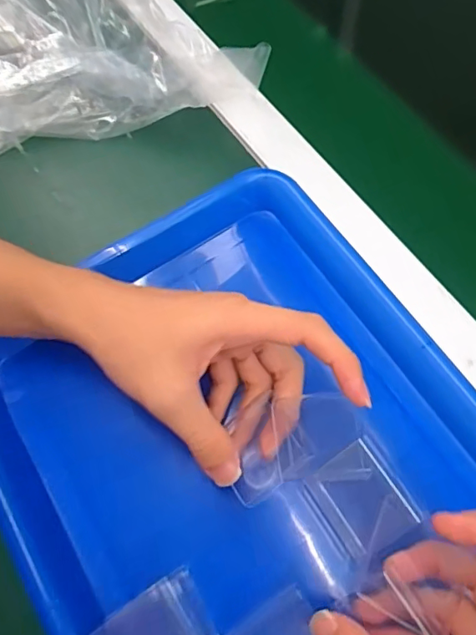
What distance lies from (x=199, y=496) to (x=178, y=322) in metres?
0.115

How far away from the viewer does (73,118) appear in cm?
39.7

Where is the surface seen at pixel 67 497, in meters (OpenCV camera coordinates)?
(-0.096, 0.101, 0.310)

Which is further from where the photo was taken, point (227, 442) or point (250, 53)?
point (250, 53)

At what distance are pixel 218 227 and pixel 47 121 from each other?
0.164m

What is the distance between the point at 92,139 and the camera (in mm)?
400

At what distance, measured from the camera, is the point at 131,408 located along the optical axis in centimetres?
33.4

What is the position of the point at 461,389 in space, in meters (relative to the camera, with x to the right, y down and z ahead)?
(0.130, 0.041, 0.293)

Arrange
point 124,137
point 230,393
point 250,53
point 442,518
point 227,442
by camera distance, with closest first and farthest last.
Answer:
1. point 442,518
2. point 227,442
3. point 230,393
4. point 250,53
5. point 124,137

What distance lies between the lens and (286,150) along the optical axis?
391 millimetres

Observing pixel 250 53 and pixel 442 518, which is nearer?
pixel 442 518

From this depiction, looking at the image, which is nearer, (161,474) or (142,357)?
(142,357)

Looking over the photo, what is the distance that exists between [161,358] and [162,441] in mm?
91

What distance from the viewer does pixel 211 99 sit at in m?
0.388

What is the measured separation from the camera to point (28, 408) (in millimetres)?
330

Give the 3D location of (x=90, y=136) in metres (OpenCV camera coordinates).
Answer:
(-0.114, -0.143, 0.399)

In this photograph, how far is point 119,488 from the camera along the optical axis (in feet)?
1.029

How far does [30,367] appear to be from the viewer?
1.109 ft

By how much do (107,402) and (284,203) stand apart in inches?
6.80

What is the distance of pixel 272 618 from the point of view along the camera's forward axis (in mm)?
274

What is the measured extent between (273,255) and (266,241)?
1.1 centimetres

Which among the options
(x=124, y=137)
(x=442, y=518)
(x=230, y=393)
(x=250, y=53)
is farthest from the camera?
(x=124, y=137)
